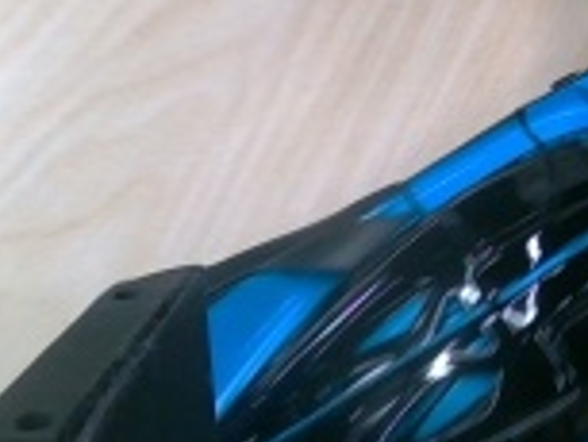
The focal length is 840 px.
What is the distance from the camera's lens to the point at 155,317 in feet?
0.271

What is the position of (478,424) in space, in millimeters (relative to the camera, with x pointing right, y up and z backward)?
(26, -29, -114)

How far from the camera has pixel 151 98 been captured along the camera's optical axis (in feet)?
0.621

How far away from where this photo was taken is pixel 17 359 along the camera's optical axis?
16.2 centimetres

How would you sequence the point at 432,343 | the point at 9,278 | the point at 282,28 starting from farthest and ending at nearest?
the point at 282,28, the point at 9,278, the point at 432,343

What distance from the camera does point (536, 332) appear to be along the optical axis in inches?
4.62

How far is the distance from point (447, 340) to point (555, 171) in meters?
0.036

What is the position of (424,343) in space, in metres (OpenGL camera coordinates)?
(0.019, -0.018, -0.119)

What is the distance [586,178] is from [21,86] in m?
0.126

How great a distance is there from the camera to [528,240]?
124mm

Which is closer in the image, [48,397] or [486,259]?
[48,397]

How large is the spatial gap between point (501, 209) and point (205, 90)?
83 mm

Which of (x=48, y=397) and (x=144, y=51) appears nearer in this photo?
(x=48, y=397)

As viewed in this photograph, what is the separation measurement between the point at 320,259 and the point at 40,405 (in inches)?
2.76

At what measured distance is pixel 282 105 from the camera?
18.4 cm

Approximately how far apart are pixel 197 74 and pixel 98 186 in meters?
0.034

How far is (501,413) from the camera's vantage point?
0.114m

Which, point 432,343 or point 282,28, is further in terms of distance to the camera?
point 282,28

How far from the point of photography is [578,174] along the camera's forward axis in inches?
5.15

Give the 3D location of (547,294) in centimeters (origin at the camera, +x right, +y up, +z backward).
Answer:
(3.8, -1.1, -11.9)

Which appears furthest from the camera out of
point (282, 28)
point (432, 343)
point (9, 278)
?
point (282, 28)

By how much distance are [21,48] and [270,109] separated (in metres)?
0.060

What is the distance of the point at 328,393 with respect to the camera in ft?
0.390
